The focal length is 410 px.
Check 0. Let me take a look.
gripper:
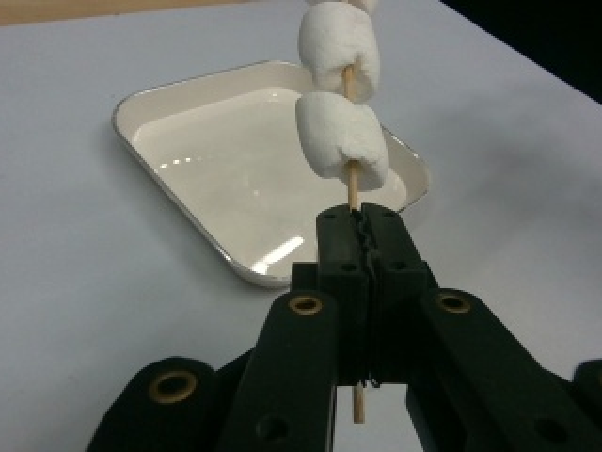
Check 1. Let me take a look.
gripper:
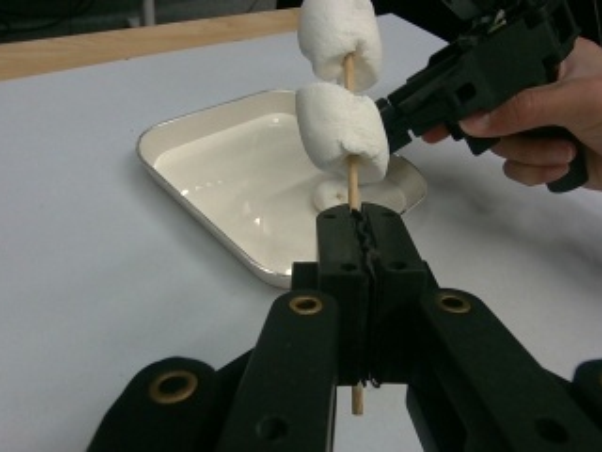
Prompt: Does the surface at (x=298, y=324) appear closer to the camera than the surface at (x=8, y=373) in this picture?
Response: yep

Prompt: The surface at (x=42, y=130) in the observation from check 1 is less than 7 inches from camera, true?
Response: nope

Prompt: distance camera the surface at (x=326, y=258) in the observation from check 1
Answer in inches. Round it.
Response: 3

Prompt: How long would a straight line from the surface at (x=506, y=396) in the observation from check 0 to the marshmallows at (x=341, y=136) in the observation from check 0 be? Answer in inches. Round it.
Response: 2

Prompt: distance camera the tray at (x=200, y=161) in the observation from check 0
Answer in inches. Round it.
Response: 10

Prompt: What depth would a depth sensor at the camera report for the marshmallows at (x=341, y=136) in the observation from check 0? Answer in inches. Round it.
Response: 3

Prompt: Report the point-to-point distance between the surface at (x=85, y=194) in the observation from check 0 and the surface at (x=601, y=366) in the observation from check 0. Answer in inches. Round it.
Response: 9

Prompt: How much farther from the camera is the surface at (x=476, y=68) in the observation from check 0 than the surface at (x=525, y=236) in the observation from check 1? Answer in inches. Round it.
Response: 5

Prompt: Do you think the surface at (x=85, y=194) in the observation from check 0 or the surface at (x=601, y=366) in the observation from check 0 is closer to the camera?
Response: surface at (x=601, y=366) in the observation from check 0

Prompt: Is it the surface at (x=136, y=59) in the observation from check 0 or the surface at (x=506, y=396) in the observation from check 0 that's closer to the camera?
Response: surface at (x=506, y=396) in the observation from check 0

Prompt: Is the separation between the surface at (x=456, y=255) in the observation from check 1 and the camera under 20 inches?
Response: yep

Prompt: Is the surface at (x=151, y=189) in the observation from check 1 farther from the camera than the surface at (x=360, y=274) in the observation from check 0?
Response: yep

